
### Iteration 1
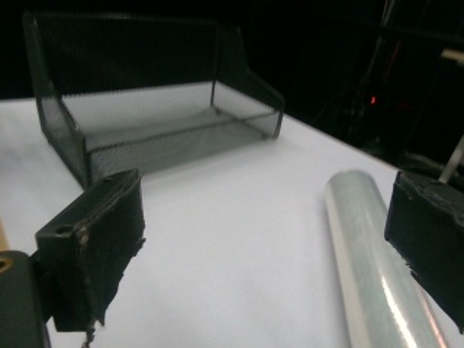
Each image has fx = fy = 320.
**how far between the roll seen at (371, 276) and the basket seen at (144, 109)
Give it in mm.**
I'd say 422mm.

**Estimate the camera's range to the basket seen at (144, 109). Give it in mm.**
About 522mm.


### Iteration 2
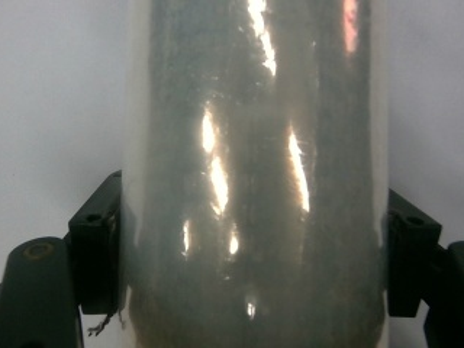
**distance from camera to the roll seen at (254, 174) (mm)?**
60mm or so.


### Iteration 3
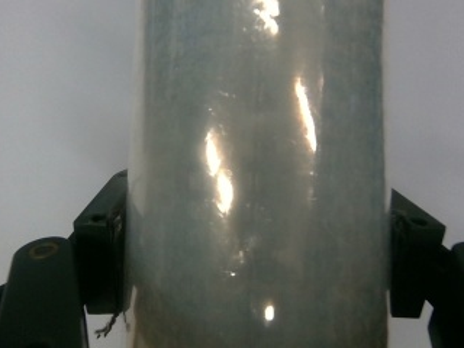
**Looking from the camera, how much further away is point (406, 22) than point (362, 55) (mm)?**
by 148mm

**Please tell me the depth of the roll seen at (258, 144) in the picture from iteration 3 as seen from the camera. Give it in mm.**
Looks like 62mm.

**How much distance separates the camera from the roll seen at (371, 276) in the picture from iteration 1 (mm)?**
Roughly 235mm from the viewpoint.

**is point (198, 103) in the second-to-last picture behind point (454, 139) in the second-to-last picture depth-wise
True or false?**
False

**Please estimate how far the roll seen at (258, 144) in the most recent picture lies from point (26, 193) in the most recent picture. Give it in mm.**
I get 165mm.

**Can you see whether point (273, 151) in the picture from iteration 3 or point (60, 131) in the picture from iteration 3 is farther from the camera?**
Point (60, 131) in the picture from iteration 3 is further away.

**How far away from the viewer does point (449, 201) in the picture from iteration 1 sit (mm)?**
That's 74mm.

